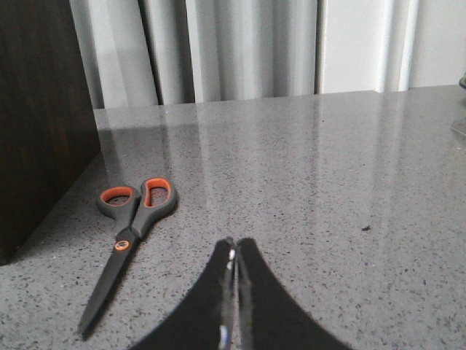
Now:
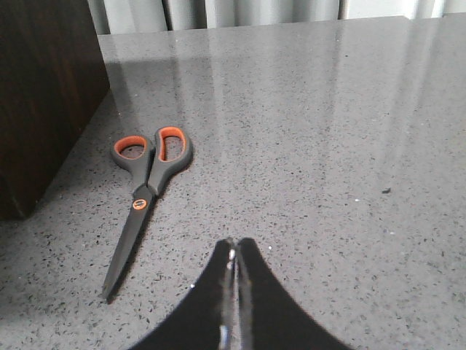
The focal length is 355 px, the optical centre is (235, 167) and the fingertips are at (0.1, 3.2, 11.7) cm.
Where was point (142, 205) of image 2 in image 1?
[124, 246]
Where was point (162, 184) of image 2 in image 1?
[145, 228]
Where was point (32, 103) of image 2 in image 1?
[24, 152]
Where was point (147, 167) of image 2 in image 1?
[131, 212]
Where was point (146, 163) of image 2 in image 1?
[131, 209]
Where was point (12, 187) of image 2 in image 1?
out of view
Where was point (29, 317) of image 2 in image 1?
out of view
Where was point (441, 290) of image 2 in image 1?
[426, 315]
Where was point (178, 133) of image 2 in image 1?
[164, 183]
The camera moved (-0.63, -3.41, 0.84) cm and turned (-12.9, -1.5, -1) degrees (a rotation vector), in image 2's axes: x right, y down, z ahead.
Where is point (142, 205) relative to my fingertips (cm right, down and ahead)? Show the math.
Same point in image 1: (124, 246)
Lens distortion: small
Without the rotation = (124, 246) rotated by (12.9, 1.5, 1) degrees = (136, 163)
Parallax in y = 163 - 205 = -42 px
Pixels from centre = 163 - 167 = -4 px
Depth = (focal length * move down - pixels from centre * move ahead) / parallax = (355 * (-3.41) - (-4) * 0.84) / (-42) = (-1210.55 - (-3.36)) / (-42) = -1207.19 / (-42) = 28.7 cm
Right of the camera = (x - centre x) * depth / focal length = (142 - 235) * 28.7 / 355 = -7.5 cm
Down from the camera = (y - centre y) * depth / focal length = (205 - 167) * 28.7 / 355 = 3.1 cm
Offset = (right, down, depth) - fingertips = (-7.5, 3.1, 28.7) - (0.1, 3.2, 11.7) = (-7.6, -0.1, 17.0) cm
Between the fingers? no
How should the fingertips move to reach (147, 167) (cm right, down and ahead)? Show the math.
Same point in image 1: (131, 212)
Lens distortion: small
Without the rotation = (131, 212) rotated by (12.9, 1.5, 1) degrees = (141, 130)
Parallax in y = 130 - 167 = -37 px
Pixels from centre = 130 - 167 = -37 px
Depth = (focal length * move down - pixels from centre * move ahead) / parallax = (355 * (-3.41) - (-37) * 0.84) / (-37) = (-1210.55 - (-31.08)) / (-37) = -1179.47 / (-37) = 31.9 cm
Right of the camera = (x - centre x) * depth / focal length = (147 - 235) * 31.9 / 355 = -7.9 cm
Down from the camera = (y - centre y) * depth / focal length = (167 - 167) * 31.9 / 355 = 0.0 cm
Offset = (right, down, depth) - fingertips = (-7.9, 0.0, 31.9) - (0.1, 3.2, 11.7) = (-8.0, -3.2, 20.2) cm
Between the fingers? no
